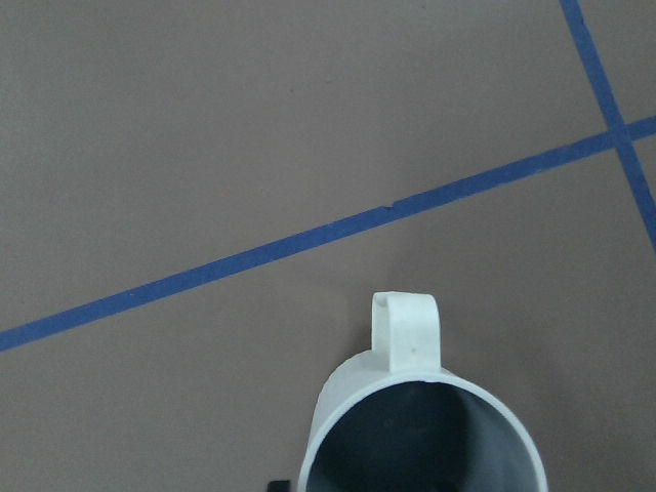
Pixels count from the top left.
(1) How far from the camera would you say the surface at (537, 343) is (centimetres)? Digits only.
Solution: 25.6
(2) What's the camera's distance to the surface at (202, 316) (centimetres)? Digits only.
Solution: 25.7
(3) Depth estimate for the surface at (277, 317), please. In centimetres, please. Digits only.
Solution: 25.7
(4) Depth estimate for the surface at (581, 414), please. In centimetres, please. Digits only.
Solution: 25.4
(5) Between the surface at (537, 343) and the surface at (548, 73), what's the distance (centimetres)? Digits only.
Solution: 15.0
